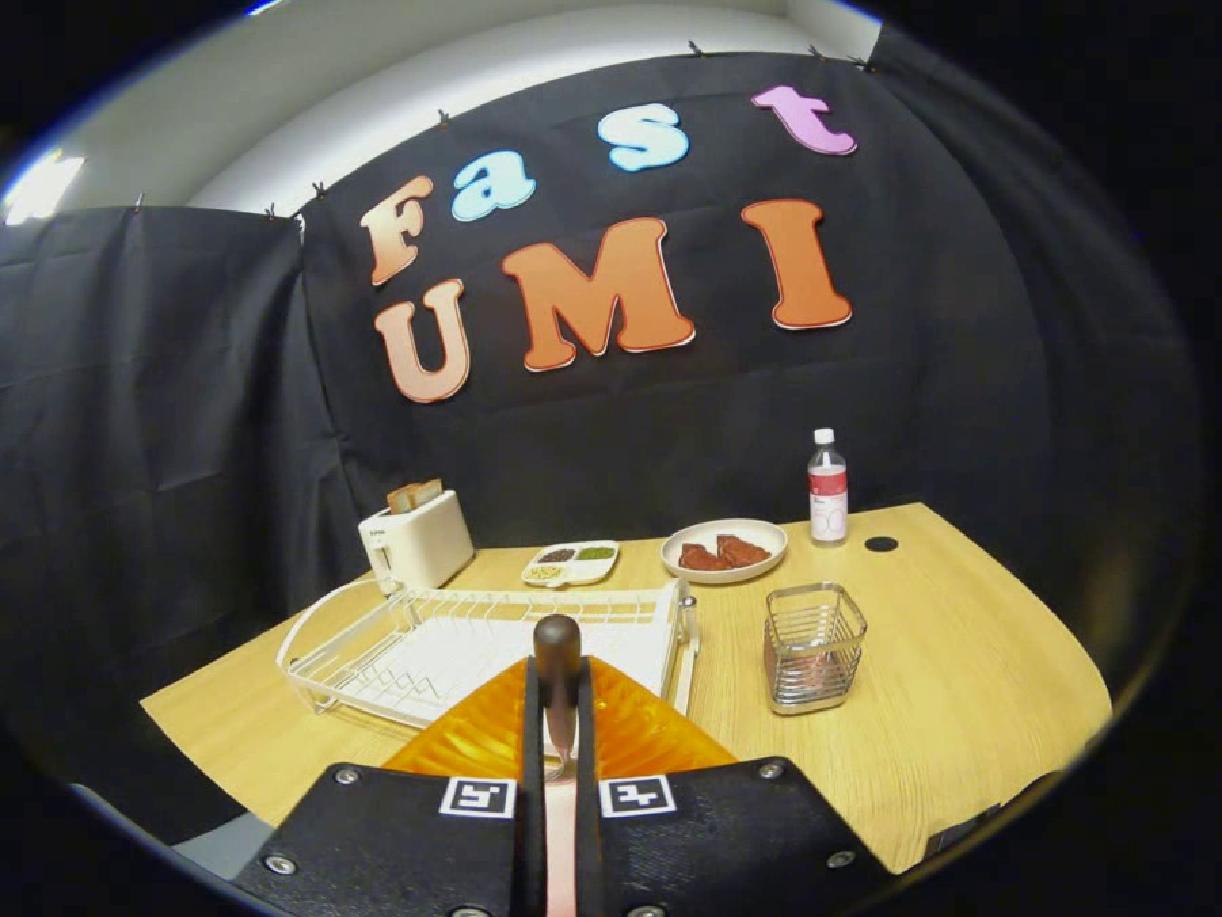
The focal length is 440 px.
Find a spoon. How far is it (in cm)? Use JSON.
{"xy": [556, 640], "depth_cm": 11.5}
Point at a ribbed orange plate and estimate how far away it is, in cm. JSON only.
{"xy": [644, 737], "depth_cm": 8.9}
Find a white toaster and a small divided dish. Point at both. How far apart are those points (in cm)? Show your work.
White toaster: at (417, 537), depth: about 70.9 cm
Small divided dish: at (571, 562), depth: about 74.1 cm
Offset in the image plane: about 26.2 cm
Depth offset = 74.1 - 70.9 = 3.2 cm
Straight-line distance = sqrt(offset in the image plane^2 + depth offset^2) = sqrt(26.2^2 + 3.2^2) = 26.4 cm
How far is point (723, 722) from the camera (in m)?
0.309
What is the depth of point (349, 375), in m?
1.074
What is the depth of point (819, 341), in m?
0.656
